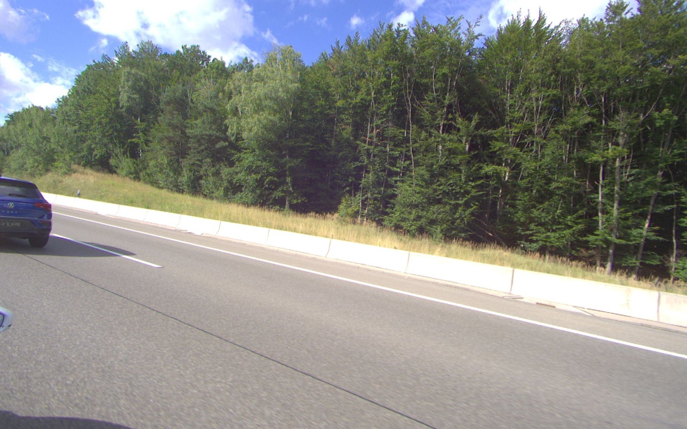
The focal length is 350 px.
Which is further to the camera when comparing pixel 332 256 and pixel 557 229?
pixel 557 229

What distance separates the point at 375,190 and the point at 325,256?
2128 centimetres

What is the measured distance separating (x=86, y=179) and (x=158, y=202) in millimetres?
17649

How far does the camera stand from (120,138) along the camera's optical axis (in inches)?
2282

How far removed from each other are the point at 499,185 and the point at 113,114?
54.5m

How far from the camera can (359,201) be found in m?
37.3

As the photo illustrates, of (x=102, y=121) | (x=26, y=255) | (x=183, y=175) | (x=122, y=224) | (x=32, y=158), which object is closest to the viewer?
(x=26, y=255)

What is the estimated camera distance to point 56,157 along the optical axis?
42.5 metres

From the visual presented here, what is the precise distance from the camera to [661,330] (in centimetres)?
856

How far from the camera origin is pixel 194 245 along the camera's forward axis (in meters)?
13.5

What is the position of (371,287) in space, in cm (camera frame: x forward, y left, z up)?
(908, -69, -158)

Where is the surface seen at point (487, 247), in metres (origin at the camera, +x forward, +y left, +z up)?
(29.25, -11.84, -1.86)

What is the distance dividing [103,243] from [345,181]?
30.8 metres

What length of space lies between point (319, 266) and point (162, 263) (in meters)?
4.99

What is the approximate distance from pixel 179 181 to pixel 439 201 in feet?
100

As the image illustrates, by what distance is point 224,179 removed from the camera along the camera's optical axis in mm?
40061

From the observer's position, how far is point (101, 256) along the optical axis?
843cm

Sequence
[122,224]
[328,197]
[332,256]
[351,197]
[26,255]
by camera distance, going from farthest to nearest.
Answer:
[328,197] > [351,197] > [122,224] > [332,256] > [26,255]

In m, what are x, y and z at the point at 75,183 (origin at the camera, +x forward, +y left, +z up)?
(39.53, 30.22, 4.37)

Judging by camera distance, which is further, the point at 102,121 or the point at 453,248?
the point at 102,121

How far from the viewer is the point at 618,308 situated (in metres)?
9.69

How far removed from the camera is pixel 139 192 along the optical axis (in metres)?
35.4

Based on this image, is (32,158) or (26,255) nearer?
(26,255)
